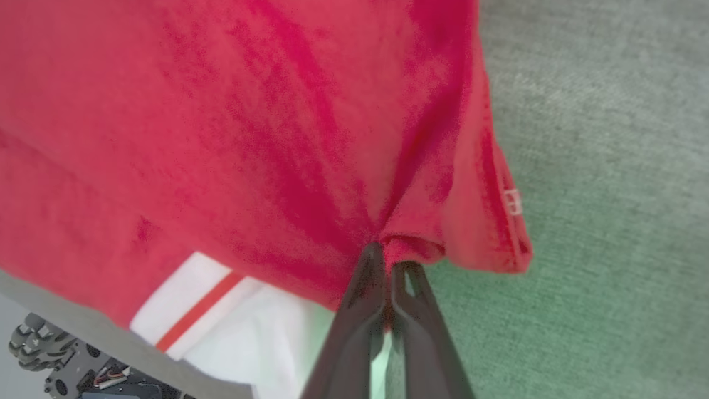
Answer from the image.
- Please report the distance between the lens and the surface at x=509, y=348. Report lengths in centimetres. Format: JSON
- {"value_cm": 10.5}
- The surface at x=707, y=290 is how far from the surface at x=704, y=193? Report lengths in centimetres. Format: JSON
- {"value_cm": 2.6}
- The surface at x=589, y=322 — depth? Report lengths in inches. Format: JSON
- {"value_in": 3.8}
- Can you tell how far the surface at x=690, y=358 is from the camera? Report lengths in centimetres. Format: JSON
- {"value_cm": 8.9}
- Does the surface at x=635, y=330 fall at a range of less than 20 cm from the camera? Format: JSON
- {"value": true}
